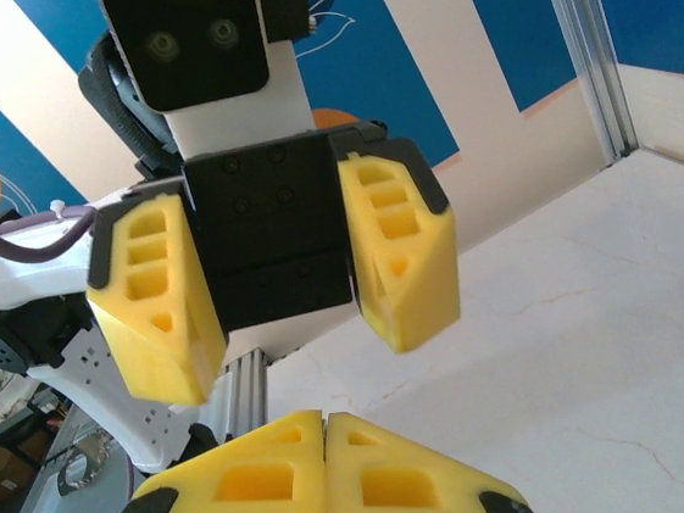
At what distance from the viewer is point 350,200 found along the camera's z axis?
13.6 cm

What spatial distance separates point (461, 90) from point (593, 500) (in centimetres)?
56.8

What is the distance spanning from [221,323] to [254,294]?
0.017 metres

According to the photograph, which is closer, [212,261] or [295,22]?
[295,22]

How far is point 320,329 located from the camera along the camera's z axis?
906mm

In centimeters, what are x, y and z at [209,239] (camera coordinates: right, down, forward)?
(-4.8, -0.6, 17.0)

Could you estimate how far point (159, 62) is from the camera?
141mm

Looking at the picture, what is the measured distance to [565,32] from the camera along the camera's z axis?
723 millimetres

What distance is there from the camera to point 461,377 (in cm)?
60.5

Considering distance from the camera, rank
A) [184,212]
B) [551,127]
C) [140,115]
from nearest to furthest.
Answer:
1. [184,212]
2. [140,115]
3. [551,127]

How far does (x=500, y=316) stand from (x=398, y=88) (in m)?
0.366

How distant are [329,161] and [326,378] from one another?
61.7cm

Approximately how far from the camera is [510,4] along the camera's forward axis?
27.46 inches

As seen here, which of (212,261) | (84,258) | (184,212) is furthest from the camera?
(84,258)

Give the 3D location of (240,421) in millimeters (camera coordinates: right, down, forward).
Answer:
(-164, 266, 763)

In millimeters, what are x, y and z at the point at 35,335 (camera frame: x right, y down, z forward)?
(-277, 72, 418)

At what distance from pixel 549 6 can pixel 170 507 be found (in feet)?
2.700

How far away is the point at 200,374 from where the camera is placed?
0.110 meters

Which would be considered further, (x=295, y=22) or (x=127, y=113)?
(x=127, y=113)

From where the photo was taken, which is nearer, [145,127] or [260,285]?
[260,285]

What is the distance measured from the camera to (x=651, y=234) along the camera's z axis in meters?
0.619

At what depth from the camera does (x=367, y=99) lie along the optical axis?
72.8 cm

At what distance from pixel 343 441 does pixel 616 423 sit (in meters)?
0.486
